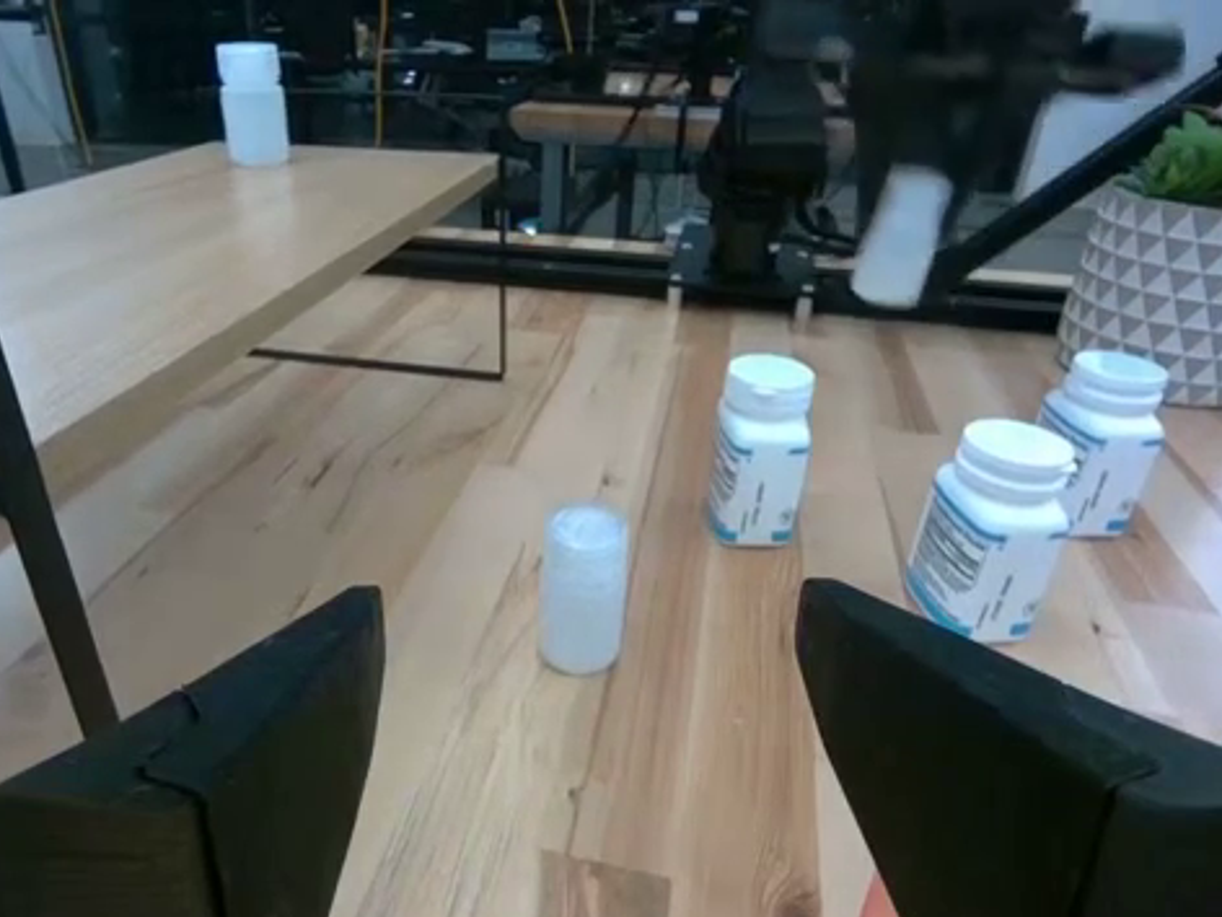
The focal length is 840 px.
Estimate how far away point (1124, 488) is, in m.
0.401
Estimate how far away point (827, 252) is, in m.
0.739
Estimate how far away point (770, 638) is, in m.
0.352
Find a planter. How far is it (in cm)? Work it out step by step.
Location: (1194, 283)
Opposite edges: (1180, 404), (1207, 208)
Size in the image = sqrt((1207 - 1180)^2 + (404 - 208)^2) = 198 px
True size ≈ 12.5 cm
Distance = focal length * true size / size in the image = 840 * 12.5 / 198 = 53.0 cm
